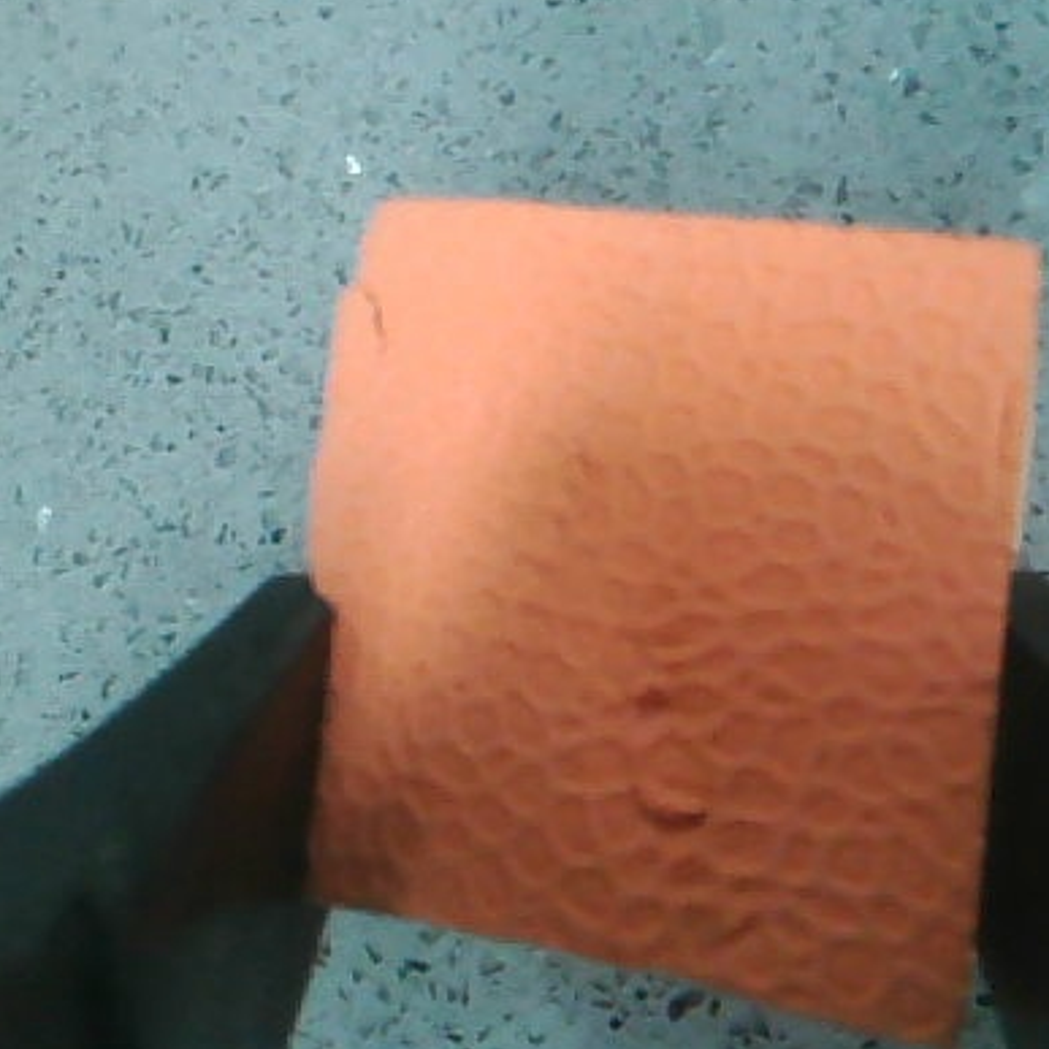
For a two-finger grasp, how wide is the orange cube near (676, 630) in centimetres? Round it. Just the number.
5

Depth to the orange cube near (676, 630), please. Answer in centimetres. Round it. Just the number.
10

